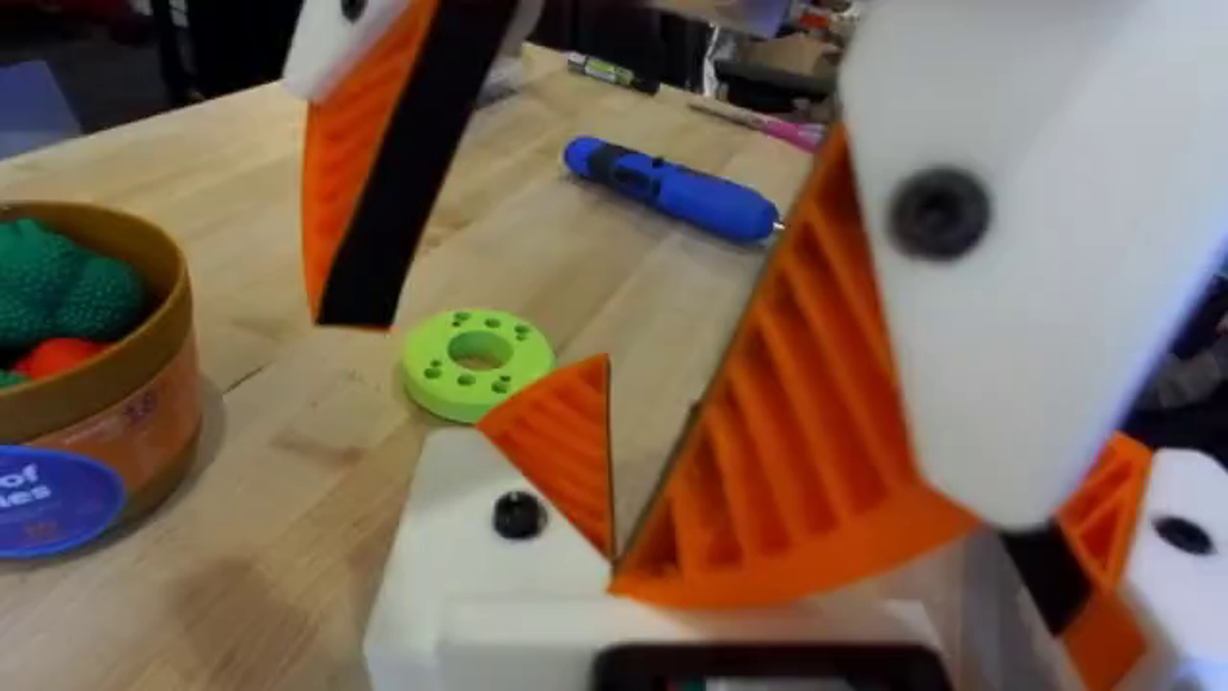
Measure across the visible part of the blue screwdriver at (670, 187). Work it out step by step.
Physical size ≈ 4.3 cm
Edges: (662, 212), (679, 165)
Size in pixels = √((679 - 662)² + (212 - 165)²) = 50 px
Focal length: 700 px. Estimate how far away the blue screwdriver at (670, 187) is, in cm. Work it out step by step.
Depth = focal length × physical size / size in pixels = 700 × 4.3 / 50 = 60.2 cm
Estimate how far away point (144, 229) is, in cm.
31.3
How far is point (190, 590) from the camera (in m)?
0.288
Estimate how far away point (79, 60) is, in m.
2.691
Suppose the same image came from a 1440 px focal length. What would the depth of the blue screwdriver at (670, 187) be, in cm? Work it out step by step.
Depth = focal length × physical size / size in pixels = 1440 × 4.3 / 50 = 123.8 cm
